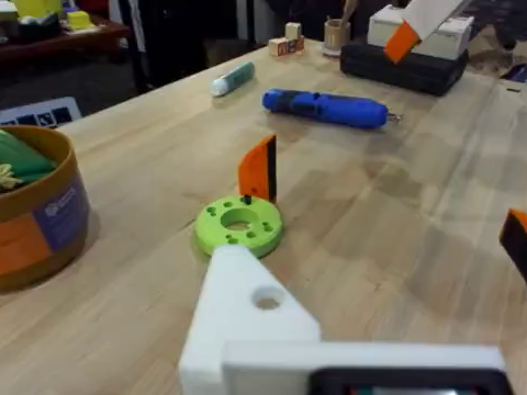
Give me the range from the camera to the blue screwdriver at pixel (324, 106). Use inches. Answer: 24.8 inches.
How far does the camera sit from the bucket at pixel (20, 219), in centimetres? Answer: 31.6 centimetres.
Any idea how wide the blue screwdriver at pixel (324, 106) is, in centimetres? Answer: 4.6 centimetres.
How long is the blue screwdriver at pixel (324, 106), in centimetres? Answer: 20.7 centimetres.
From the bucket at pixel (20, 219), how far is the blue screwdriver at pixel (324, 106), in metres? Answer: 0.432 metres.
